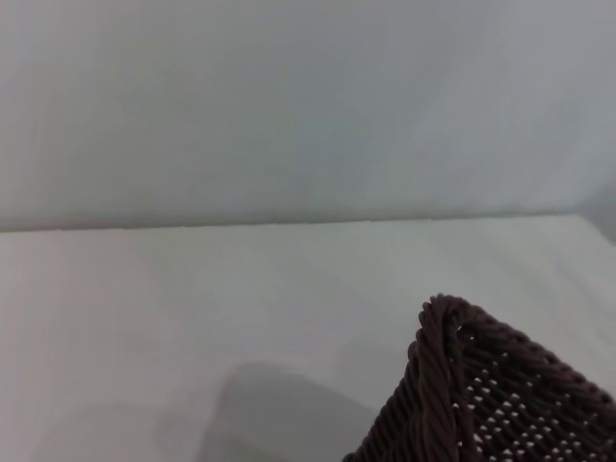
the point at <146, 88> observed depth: 32 cm.
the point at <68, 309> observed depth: 32 cm.
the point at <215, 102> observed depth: 34 cm.
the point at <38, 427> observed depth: 26 cm.
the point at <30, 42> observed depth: 27 cm.
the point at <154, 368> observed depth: 31 cm.
